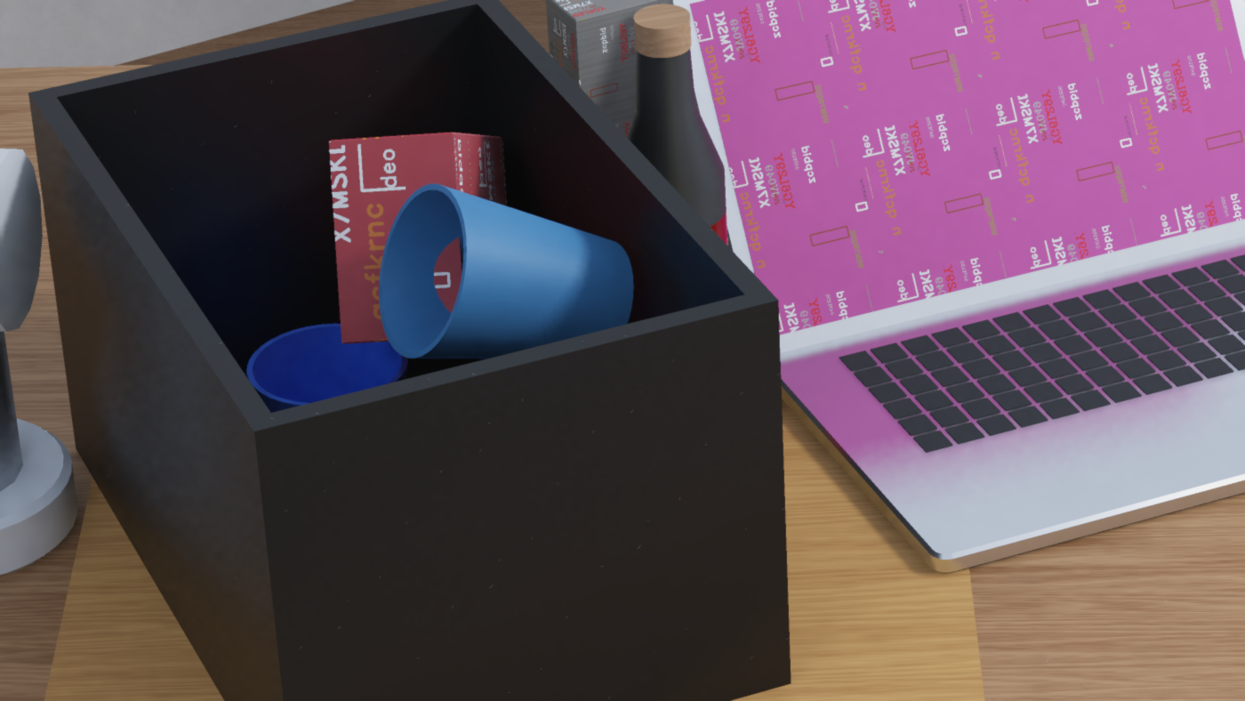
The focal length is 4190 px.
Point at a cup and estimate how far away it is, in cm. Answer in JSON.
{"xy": [501, 279], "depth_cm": 204.2}
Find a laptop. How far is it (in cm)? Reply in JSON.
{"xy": [995, 250], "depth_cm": 238.4}
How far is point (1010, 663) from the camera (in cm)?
209.4
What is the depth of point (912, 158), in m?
2.372
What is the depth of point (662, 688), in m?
2.056
